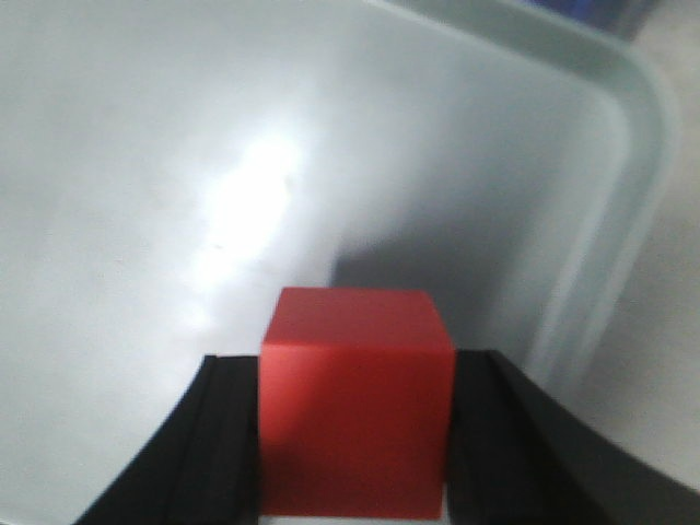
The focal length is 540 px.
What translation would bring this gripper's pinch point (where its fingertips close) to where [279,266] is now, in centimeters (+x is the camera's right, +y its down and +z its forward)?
(-2.6, -2.2, 6.9)

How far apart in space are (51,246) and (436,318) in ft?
0.48

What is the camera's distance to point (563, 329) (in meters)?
0.19

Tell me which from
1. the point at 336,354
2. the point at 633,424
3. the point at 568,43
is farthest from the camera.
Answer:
the point at 633,424

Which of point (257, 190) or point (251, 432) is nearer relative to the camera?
point (251, 432)

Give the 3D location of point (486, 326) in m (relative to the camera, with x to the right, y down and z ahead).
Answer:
(0.048, 0.029, 0.192)

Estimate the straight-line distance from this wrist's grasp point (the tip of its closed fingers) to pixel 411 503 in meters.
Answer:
0.03

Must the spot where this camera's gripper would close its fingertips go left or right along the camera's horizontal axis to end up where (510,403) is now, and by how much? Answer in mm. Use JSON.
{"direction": "right", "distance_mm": 28}

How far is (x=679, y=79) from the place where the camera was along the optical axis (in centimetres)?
19.1

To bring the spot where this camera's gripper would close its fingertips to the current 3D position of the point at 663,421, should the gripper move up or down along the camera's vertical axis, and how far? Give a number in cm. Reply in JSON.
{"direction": "down", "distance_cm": 3.5}

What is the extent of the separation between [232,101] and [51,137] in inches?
2.47

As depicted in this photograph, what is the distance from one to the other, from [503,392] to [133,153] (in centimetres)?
14.6

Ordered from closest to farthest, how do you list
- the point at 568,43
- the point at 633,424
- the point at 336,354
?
1. the point at 336,354
2. the point at 568,43
3. the point at 633,424

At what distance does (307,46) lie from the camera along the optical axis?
0.18m

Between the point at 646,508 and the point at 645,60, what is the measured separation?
15.2 centimetres

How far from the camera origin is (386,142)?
0.613ft

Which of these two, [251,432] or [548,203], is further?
[548,203]

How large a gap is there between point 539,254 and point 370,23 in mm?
99

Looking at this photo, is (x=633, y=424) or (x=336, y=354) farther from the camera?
(x=633, y=424)

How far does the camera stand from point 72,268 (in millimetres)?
188

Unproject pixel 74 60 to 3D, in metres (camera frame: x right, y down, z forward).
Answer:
(-0.094, -0.062, 0.183)

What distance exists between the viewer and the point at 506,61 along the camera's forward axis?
178 millimetres

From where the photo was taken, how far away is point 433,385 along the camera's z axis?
0.296ft

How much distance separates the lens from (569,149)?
0.19m

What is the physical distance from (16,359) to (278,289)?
0.10 m

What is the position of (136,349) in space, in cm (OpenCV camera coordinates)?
(-7.6, 3.7, 19.1)

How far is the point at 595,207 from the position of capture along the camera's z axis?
190 millimetres
